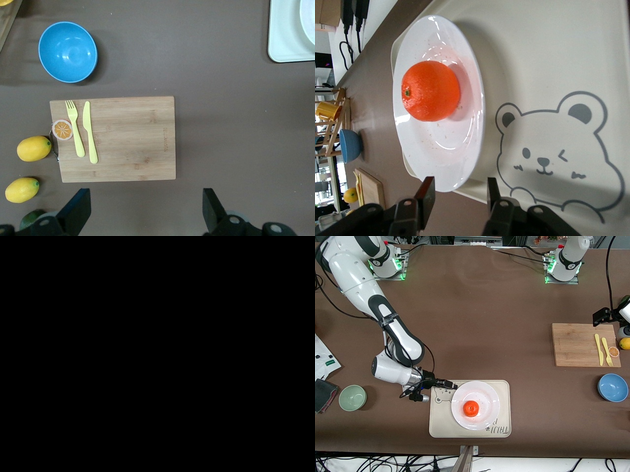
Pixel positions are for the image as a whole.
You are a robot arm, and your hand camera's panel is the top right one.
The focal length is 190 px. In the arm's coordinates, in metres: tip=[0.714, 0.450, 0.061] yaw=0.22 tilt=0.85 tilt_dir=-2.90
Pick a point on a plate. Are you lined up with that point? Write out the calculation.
Plate: pixel (437, 162)
Going straight down, the gripper lands at: (507, 168)
Error right in the picture: about -0.115 m
Error up in the picture: about -0.019 m (measured parallel to the ground, though from here the point appears above the landing spot)
Picture right, in the arm's axes = (cos(yaw), sin(yaw)) = (cos(0.22), sin(0.22)) = (0.976, 0.218)
Picture up, in the arm's axes = (-sin(yaw), cos(yaw)) = (-0.218, 0.976)
Move = error right * picture right + error up * picture up = -0.115 * (0.976, 0.218) + (-0.019) * (-0.218, 0.976) = (-0.108, -0.044) m
Target = tip + move = (0.714, 0.450) + (-0.108, -0.044) = (0.606, 0.406) m
Distance to move = sqrt((-0.108)^2 + (-0.044)^2) = 0.117 m
Lined up (within 0.02 m)? 0.117 >= 0.02, so no
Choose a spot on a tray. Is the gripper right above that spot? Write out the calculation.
Tray: pixel (551, 73)
Going straight down, the gripper lands at: (507, 168)
Error right in the picture: about 0.043 m
Error up in the picture: about 0.097 m
Picture right, in the arm's axes = (cos(yaw), sin(yaw)) = (cos(0.22), sin(0.22)) = (0.976, 0.218)
Picture up, in the arm's axes = (-sin(yaw), cos(yaw)) = (-0.218, 0.976)
Move = error right * picture right + error up * picture up = 0.043 * (0.976, 0.218) + 0.097 * (-0.218, 0.976) = (0.021, 0.104) m
Target = tip + move = (0.714, 0.450) + (0.021, 0.104) = (0.735, 0.554) m
Distance to move = sqrt(0.021^2 + 0.104^2) = 0.106 m
Lined up (within 0.02 m)? 0.106 >= 0.02, so no
